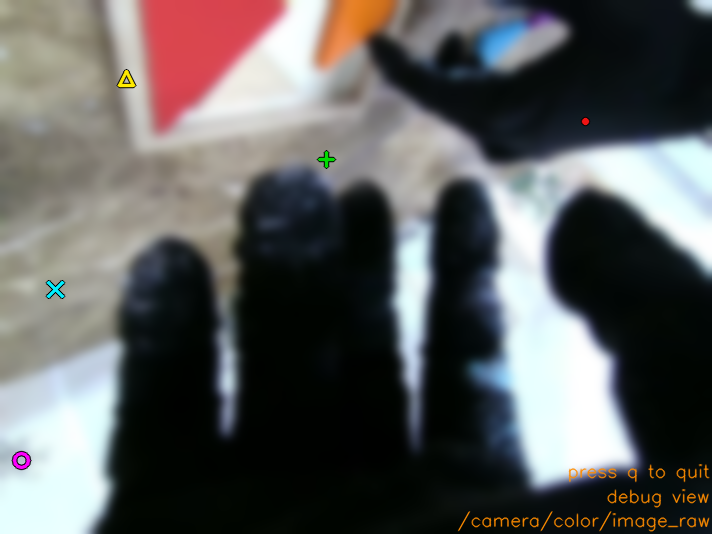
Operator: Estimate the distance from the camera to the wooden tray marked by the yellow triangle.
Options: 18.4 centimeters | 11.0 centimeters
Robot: 18.4 centimeters
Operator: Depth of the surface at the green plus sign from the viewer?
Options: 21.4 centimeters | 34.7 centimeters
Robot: 34.7 centimeters
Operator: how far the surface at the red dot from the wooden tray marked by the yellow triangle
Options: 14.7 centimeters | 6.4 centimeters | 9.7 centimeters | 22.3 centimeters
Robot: 22.3 centimeters
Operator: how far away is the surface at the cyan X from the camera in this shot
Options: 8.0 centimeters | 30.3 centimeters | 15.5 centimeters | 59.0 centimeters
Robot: 30.3 centimeters
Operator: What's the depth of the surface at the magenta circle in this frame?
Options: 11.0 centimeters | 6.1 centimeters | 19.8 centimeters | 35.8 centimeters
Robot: 35.8 centimeters
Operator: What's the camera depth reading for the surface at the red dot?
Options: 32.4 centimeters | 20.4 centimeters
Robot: 20.4 centimeters
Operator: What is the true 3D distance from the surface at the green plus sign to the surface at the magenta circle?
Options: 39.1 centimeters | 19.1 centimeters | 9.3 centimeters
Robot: 39.1 centimeters
